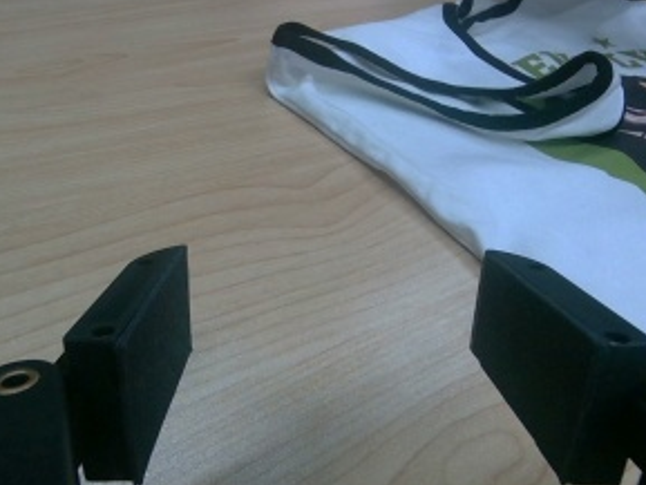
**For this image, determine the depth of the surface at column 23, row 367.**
64 mm.

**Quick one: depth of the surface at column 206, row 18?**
337 mm.

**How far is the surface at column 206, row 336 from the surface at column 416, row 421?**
65 mm.

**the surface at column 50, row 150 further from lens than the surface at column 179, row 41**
No.

